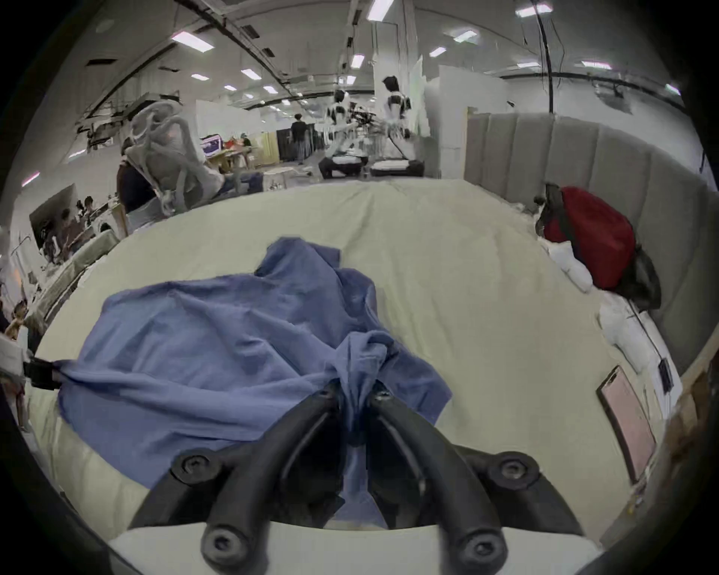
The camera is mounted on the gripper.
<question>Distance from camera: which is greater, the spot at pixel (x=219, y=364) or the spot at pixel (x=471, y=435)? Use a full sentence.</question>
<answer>Between the spot at pixel (x=219, y=364) and the spot at pixel (x=471, y=435), the more distant from the lens is the spot at pixel (x=219, y=364).</answer>
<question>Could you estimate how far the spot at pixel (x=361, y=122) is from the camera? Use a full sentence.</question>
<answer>The spot at pixel (x=361, y=122) has a depth from the camera of 251.0 centimeters.</answer>
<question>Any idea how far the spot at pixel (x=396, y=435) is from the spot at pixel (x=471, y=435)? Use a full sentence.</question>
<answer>The direct distance between the spot at pixel (x=396, y=435) and the spot at pixel (x=471, y=435) works out to 12.1 centimeters.</answer>
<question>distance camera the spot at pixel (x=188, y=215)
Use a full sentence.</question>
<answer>From the look of it, the spot at pixel (x=188, y=215) is 72.7 centimeters from the camera.</answer>
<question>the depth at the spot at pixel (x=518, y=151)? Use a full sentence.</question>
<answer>The photo places the spot at pixel (x=518, y=151) at a depth of 47.4 centimeters.</answer>
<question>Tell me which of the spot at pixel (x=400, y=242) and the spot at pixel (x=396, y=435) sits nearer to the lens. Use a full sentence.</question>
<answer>For the spot at pixel (x=400, y=242) versus the spot at pixel (x=396, y=435), closer to the camera is the spot at pixel (x=396, y=435).</answer>
